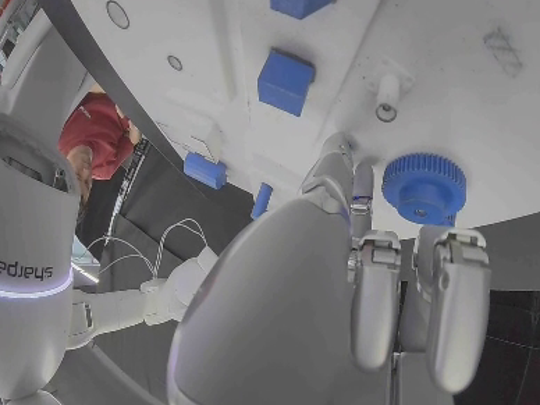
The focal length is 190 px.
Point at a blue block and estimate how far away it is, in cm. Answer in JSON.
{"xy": [283, 84], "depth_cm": 7.2}
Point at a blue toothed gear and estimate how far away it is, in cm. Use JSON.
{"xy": [426, 188], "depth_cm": 10.0}
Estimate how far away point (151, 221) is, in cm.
118.6
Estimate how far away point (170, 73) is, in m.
0.110
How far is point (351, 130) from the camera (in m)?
0.111
